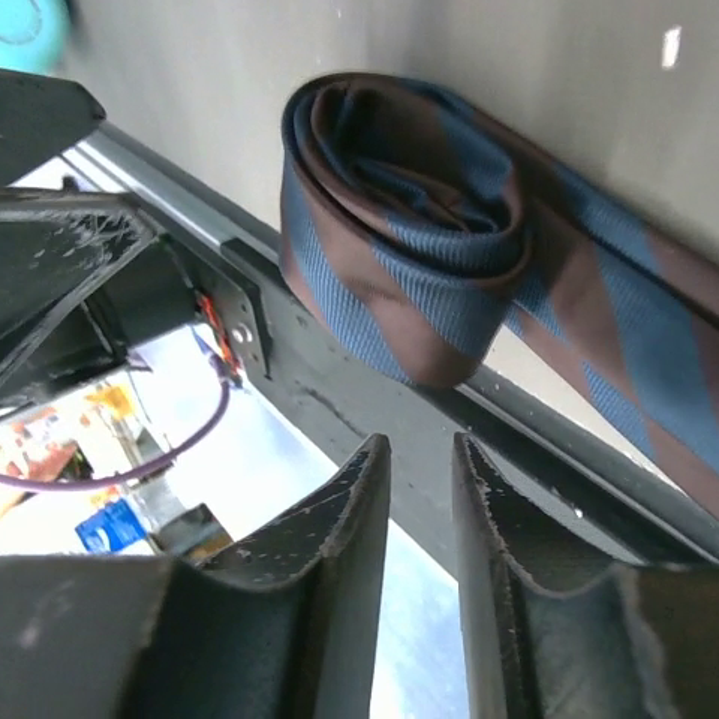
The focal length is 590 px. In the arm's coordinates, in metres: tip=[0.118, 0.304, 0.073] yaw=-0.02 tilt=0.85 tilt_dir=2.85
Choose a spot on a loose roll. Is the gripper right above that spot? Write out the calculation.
Loose roll: pixel (405, 225)
Going straight down, the gripper lands at: (563, 350)
Offset right in the image ≈ -0.022 m
Offset up in the image ≈ 0.048 m
Image right, in the arm's axes = (cos(yaw), sin(yaw)) = (cos(-0.02), sin(-0.02)) = (1.000, -0.020)
Image up, in the arm's axes = (-sin(yaw), cos(yaw)) = (0.020, 1.000)
Move = offset right × image right + offset up × image up = -0.022 × (1.000, -0.020) + 0.048 × (0.020, 1.000) = (-0.021, 0.048) m
New position = tip + move = (0.118, 0.304) + (-0.021, 0.048) = (0.097, 0.352) m
Length of the move = √((-0.021)² + 0.048²) = 0.052 m
Lined up (within 0.02 m)? 0.052 ≥ 0.02, so no
